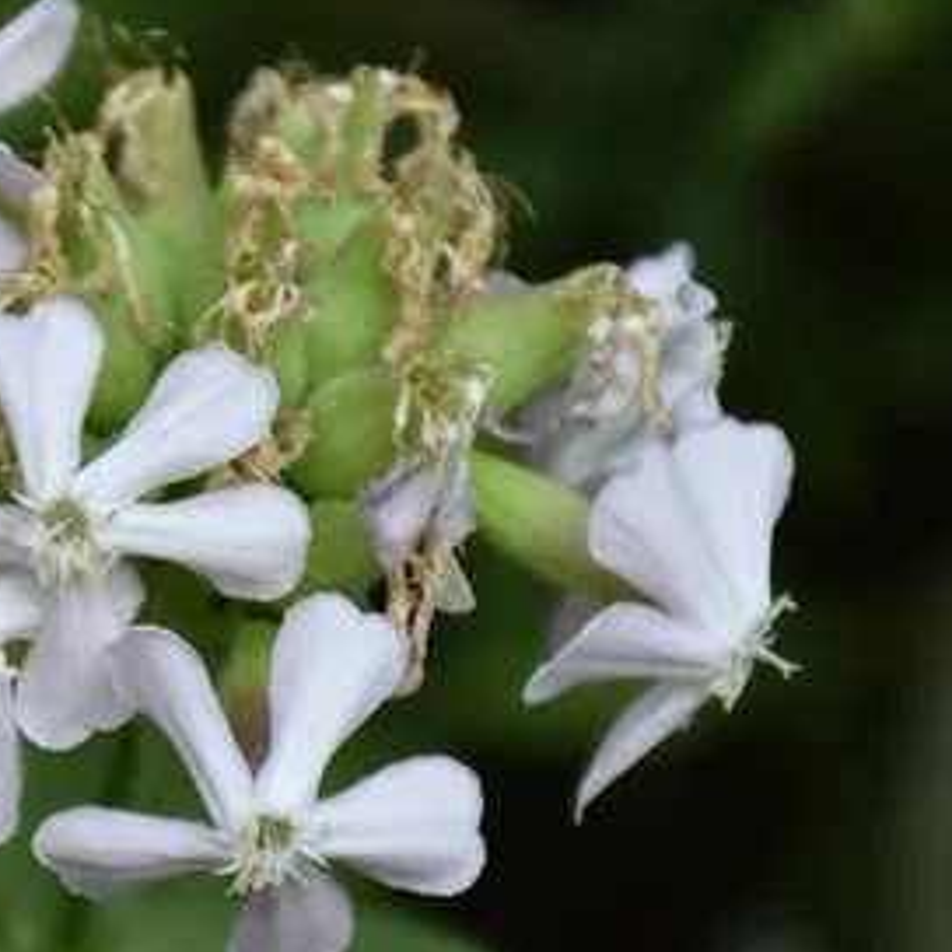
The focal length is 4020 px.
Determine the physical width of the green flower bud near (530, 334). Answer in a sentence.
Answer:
I'd say 0.6 centimeters.
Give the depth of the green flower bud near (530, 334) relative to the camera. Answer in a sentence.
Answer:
The green flower bud near (530, 334) sits about 25.2 centimeters away.
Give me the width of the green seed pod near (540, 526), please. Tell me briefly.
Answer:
The green seed pod near (540, 526): about 0.6 centimeters.
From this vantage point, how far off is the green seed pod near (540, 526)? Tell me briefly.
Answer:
24.6 centimeters from the camera.
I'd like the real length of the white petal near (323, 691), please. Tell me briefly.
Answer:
Approximately 1.3 centimeters.
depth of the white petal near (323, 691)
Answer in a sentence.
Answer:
It's 23.2 centimeters away.
